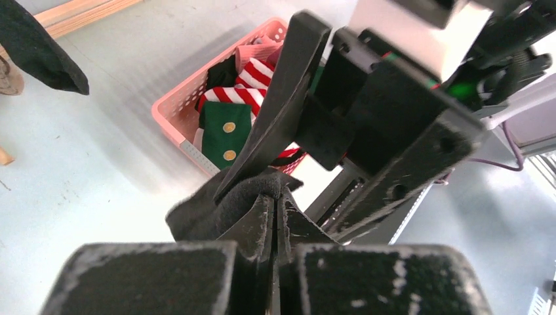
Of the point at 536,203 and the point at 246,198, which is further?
the point at 536,203

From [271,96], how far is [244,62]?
32.3 cm

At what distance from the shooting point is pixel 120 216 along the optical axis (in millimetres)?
398

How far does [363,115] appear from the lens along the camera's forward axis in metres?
0.163

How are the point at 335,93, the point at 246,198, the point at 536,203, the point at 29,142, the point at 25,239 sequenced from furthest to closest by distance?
the point at 536,203 → the point at 29,142 → the point at 25,239 → the point at 335,93 → the point at 246,198

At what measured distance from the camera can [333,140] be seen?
0.188 m

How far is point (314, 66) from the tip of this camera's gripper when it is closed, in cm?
7.0

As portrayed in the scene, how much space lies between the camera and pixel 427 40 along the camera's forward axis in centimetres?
13.1

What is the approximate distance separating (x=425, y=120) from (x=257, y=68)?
13.73 inches

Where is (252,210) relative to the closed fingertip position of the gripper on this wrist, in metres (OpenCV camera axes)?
(-0.009, 0.002, -0.042)

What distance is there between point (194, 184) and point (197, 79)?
0.163 m

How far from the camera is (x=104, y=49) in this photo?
0.463 meters

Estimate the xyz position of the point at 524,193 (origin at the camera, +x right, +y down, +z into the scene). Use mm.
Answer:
(641, 92, 729)

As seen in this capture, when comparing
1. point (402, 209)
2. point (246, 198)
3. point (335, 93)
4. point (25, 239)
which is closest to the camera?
point (246, 198)

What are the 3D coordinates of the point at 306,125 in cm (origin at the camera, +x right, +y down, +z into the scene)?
(1.9, -2.3, 19.4)

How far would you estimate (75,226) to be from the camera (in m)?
0.377

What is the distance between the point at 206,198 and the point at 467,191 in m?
0.684

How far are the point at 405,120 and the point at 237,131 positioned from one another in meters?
0.310

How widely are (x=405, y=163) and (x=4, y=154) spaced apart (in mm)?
474

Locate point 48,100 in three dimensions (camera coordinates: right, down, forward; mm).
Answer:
(-340, -86, 412)

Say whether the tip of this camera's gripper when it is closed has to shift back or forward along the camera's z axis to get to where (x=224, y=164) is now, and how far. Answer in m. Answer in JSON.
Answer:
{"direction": "forward", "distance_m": 0.283}

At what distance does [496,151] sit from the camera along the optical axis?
74.1 centimetres

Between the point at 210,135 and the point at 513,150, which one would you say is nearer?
the point at 210,135

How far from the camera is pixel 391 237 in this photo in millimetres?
539

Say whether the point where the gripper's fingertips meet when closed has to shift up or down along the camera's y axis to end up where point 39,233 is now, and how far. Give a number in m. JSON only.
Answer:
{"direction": "down", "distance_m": 0.079}

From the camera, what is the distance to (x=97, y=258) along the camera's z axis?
0.109ft

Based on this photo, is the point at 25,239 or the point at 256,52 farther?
the point at 256,52
